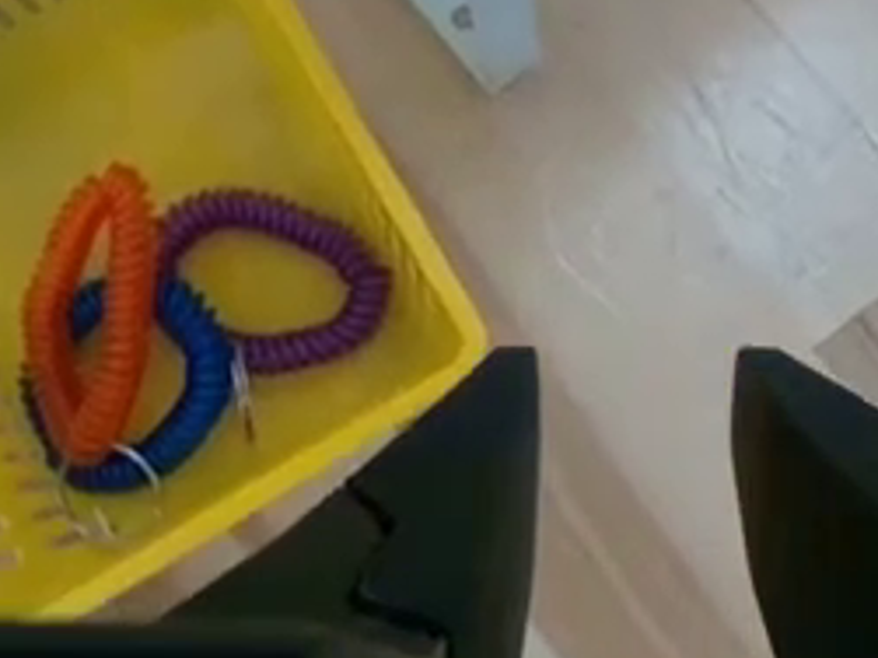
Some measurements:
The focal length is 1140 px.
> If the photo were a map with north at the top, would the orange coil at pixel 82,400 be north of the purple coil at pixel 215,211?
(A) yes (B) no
B
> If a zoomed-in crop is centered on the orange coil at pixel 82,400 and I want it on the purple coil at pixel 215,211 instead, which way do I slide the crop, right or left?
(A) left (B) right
B
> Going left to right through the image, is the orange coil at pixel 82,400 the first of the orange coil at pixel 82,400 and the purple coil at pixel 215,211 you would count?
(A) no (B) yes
B
